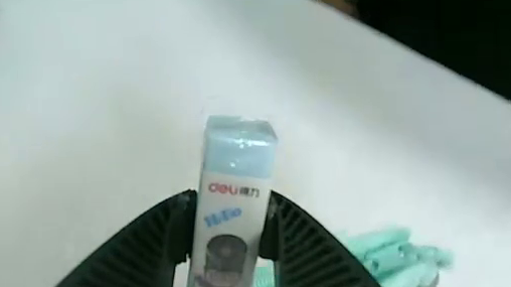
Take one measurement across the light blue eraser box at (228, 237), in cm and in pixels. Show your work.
Actual size: about 1.8 cm
Opposite edges: (193, 233), (259, 241)
Apparent size = sqrt((259 - 193)^2 + (241 - 233)^2) = 66 px
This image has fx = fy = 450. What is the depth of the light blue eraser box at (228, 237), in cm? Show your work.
Distance = focal length * actual size / apparent size = 450 * 1.8 / 66 = 12.3 cm
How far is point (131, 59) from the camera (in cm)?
49.8
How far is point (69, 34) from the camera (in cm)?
51.6
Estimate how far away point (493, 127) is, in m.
0.454
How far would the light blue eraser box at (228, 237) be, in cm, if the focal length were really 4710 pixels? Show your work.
Distance = focal length * actual size / apparent size = 4710 * 1.8 / 66 = 128.5 cm
